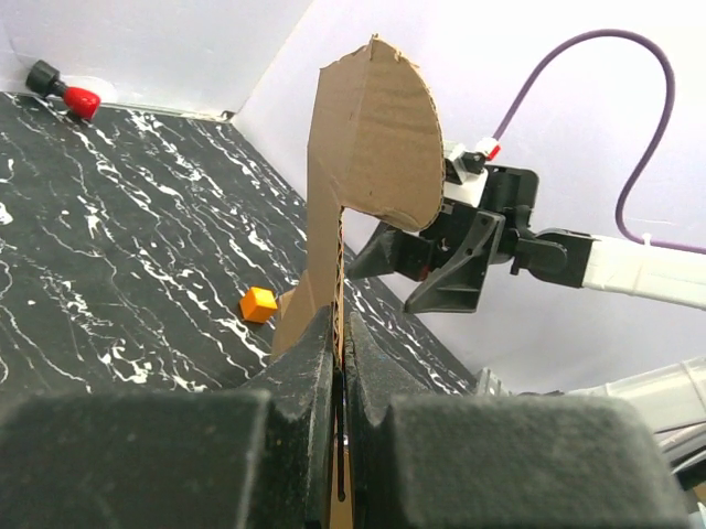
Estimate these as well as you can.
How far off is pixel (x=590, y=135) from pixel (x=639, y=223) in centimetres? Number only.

16.3

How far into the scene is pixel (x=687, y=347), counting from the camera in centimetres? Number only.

70.4

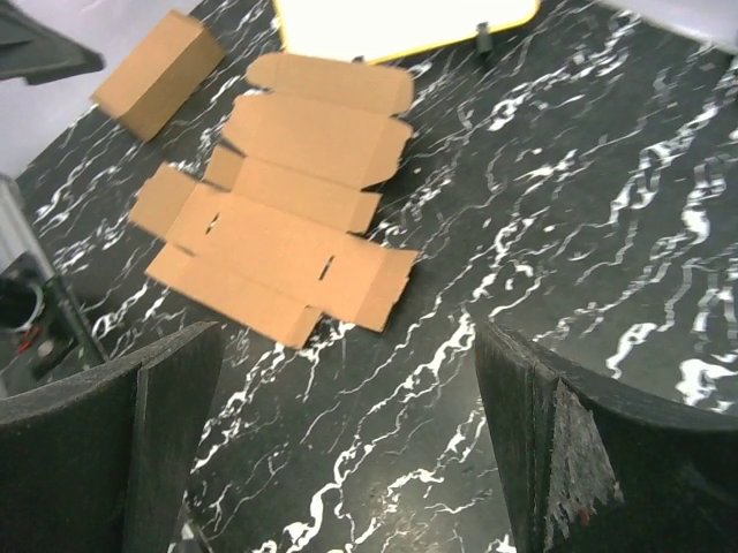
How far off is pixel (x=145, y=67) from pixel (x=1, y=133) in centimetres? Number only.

27.7

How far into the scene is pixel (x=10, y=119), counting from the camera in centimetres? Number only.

69.9

